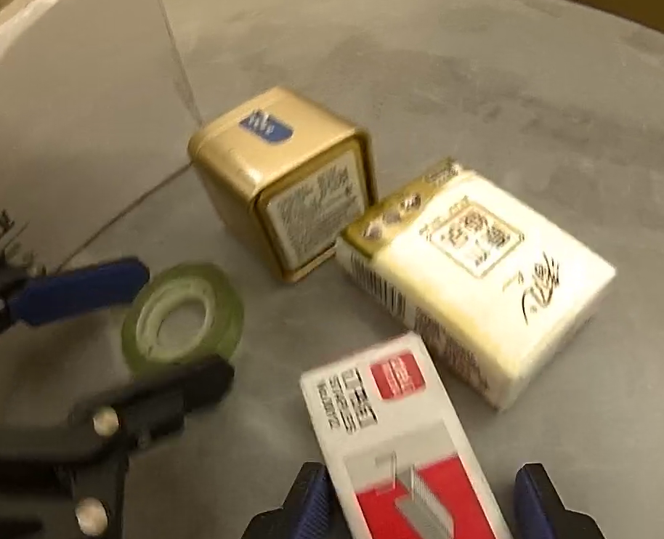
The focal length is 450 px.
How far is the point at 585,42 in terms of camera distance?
0.871 feet

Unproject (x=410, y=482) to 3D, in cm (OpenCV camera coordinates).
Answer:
(1.9, 5.3, 10.2)

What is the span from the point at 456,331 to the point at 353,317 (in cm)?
4.5

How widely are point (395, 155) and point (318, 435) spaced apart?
0.437ft

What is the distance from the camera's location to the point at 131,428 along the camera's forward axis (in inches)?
4.17

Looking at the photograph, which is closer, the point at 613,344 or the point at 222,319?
the point at 613,344

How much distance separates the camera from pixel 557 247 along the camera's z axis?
126 mm

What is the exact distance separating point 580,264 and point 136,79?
0.194 meters

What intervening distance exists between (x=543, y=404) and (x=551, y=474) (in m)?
0.023

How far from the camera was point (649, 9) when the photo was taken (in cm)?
87.4

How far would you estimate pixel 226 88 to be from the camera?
27.6 cm

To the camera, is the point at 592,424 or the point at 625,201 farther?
the point at 625,201

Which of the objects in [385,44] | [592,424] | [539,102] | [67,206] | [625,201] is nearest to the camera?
[592,424]

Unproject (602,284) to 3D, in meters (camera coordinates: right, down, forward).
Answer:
(0.080, 0.002, 0.117)

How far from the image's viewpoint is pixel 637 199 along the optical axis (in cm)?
16.6

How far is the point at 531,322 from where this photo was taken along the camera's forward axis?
113 millimetres

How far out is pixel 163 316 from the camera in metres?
0.170

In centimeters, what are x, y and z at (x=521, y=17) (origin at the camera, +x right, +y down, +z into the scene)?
(13.6, -21.1, 29.7)

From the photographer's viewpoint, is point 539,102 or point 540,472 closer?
point 540,472

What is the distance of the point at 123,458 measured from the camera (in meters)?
0.099

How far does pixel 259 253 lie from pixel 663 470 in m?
0.158

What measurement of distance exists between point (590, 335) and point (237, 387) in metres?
0.122

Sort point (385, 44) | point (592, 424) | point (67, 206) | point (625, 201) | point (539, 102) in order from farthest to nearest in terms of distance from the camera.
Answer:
point (385, 44), point (539, 102), point (67, 206), point (625, 201), point (592, 424)
